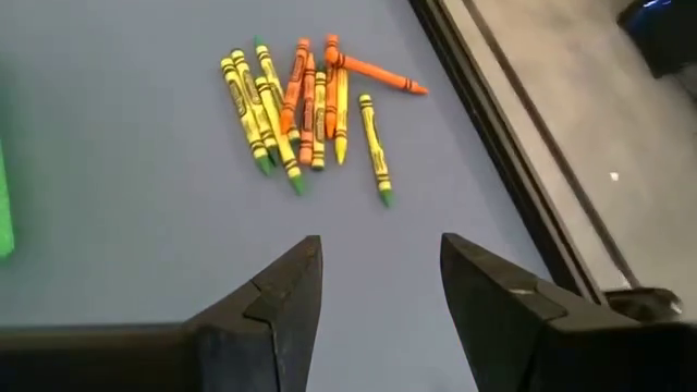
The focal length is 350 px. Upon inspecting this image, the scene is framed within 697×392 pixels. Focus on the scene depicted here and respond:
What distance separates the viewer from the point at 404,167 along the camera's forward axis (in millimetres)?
267

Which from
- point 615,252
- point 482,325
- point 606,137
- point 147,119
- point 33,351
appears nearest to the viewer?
point 33,351

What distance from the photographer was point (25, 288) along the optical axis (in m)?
0.174

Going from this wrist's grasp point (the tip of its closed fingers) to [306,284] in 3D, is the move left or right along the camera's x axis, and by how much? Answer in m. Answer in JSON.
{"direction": "left", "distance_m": 0.020}

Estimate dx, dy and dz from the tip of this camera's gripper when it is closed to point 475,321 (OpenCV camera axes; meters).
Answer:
(0.020, 0.011, -0.027)

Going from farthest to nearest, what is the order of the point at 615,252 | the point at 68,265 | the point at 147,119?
the point at 615,252, the point at 147,119, the point at 68,265

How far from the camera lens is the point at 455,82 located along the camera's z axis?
0.309 metres

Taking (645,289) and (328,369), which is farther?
(645,289)

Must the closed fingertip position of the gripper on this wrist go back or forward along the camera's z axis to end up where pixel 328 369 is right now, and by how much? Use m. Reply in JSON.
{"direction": "forward", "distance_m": 0.094}

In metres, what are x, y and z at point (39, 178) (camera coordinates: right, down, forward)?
(-0.169, -0.009, 0.192)

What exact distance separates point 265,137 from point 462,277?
0.177 metres

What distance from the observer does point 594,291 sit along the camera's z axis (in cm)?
26.5

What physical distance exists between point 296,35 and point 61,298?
0.758ft

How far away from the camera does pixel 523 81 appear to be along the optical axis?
1.669 metres

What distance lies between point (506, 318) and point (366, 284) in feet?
0.534

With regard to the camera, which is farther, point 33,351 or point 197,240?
point 197,240

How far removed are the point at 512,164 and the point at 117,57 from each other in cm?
29.7

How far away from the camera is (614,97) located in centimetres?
185.9

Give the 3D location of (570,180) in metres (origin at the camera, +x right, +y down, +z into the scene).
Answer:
(0.980, -0.063, 1.532)

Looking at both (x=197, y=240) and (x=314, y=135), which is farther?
(x=314, y=135)

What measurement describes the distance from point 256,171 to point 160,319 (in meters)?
0.101

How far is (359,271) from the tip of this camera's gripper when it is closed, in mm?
124

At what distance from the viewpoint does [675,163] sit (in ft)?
5.982

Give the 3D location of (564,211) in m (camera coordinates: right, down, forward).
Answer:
(0.909, 0.072, 1.458)

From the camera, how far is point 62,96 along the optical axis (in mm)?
210

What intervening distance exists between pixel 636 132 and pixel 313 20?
217.4 centimetres

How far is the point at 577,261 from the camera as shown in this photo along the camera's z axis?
270mm
